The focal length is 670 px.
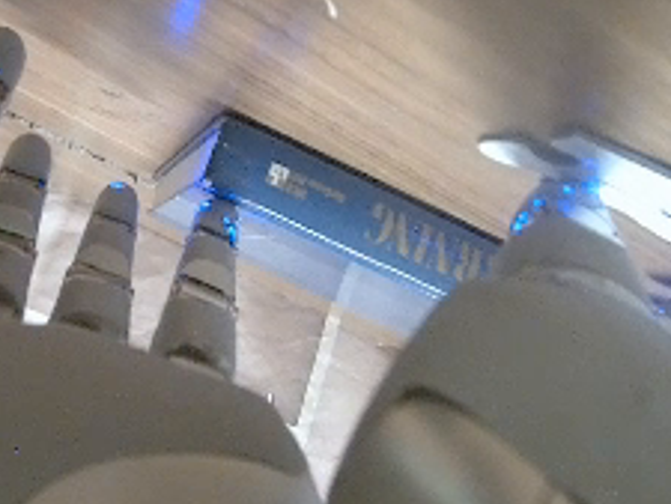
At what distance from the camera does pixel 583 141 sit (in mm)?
141

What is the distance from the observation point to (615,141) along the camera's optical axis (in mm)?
139

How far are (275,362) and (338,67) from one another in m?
0.622

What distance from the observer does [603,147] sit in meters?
0.140

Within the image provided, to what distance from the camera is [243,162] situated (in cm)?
19.6

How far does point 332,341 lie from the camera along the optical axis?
30.99 inches

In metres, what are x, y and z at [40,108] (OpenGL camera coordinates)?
(-0.145, 0.064, -0.302)

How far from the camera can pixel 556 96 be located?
0.129 metres

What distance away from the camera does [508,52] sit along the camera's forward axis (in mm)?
119

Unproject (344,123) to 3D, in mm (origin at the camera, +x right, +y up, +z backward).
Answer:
(1, 31, -176)

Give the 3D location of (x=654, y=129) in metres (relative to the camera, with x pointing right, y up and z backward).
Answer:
(0.053, 0.020, -0.130)

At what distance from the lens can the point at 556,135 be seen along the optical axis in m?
0.144

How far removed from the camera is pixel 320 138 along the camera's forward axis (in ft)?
0.637
